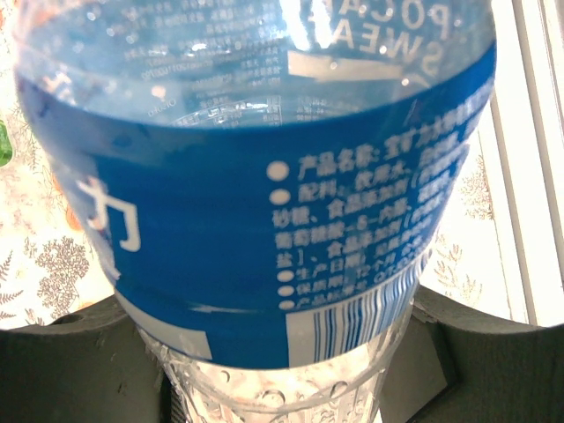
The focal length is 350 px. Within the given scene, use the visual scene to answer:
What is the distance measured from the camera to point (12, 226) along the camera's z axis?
348mm

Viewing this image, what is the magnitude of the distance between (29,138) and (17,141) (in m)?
0.014

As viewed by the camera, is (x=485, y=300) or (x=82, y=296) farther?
(x=82, y=296)

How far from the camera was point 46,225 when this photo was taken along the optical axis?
343 mm

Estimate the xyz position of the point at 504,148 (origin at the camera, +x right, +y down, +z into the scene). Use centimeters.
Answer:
(18.3, -5.2, 27.7)

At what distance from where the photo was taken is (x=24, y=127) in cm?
34.1

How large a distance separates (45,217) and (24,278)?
0.069 m

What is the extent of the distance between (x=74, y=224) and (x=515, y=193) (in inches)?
15.71

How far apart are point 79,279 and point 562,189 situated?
43.8 cm

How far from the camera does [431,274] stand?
0.951 feet

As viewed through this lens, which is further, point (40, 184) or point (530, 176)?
point (40, 184)

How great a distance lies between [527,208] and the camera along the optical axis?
10.89 inches

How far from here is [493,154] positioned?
0.278 m

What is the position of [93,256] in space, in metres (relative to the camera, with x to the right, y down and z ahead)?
(-0.181, 0.044, 0.336)

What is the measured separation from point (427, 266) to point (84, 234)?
1.055ft

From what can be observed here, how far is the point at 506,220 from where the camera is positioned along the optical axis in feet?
0.916

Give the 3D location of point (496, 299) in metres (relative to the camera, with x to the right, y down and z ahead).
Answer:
(0.181, 0.072, 0.283)

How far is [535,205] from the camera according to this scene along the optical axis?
0.276 metres

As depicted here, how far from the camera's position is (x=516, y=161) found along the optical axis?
0.906 ft

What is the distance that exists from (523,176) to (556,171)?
0.024 metres

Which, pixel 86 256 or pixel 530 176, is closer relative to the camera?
pixel 530 176
